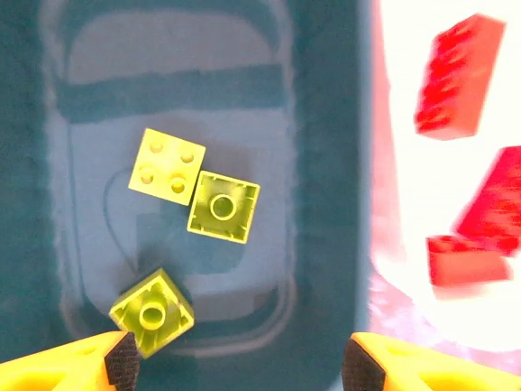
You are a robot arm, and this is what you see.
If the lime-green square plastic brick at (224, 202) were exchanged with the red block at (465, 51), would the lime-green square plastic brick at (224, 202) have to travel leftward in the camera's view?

no

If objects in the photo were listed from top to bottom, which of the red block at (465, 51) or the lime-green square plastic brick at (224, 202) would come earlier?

the red block

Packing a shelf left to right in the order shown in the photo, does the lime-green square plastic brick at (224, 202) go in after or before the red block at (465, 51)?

before

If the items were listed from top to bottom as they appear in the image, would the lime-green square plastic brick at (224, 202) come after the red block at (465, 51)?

yes

